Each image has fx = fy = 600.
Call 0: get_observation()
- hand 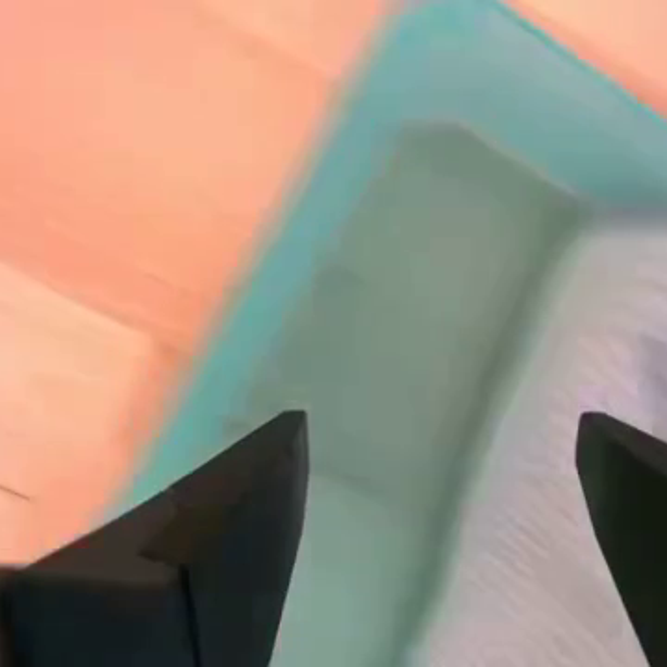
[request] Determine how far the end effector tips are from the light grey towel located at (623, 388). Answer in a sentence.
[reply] I'd put it at 3.6 inches.
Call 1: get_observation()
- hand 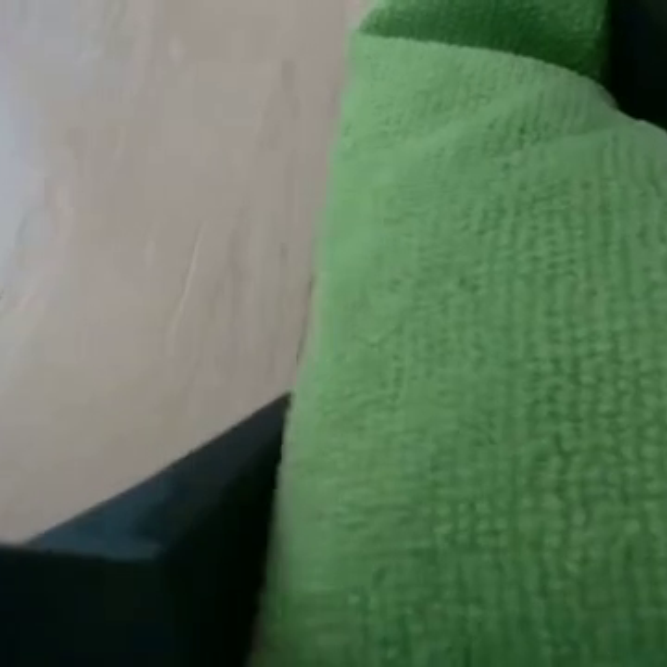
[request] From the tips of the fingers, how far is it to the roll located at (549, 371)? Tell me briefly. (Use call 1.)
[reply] Close to 1.5 inches.
